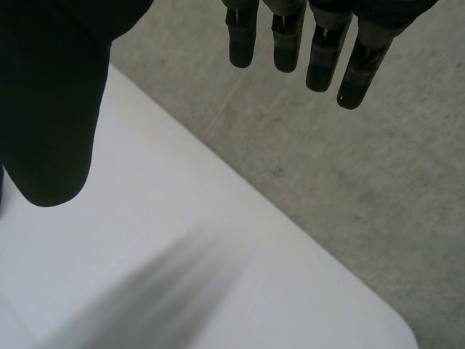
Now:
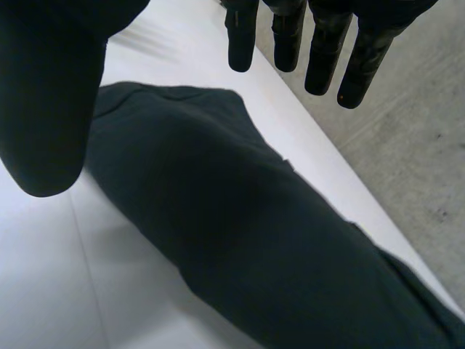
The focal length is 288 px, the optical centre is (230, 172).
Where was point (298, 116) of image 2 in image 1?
[160, 121]
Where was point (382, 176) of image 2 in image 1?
[236, 153]
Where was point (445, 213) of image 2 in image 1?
[279, 169]
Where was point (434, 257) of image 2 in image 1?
[281, 202]
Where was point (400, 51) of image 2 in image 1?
[223, 56]
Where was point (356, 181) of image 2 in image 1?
[218, 162]
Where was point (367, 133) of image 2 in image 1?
[217, 122]
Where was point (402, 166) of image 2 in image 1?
[247, 143]
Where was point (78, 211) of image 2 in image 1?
out of view
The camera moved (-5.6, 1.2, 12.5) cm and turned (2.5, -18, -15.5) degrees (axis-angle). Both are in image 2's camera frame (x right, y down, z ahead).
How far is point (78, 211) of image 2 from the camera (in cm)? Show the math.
In image 1: out of view, so can't triangulate
Estimated depth ≈ 17.4 cm
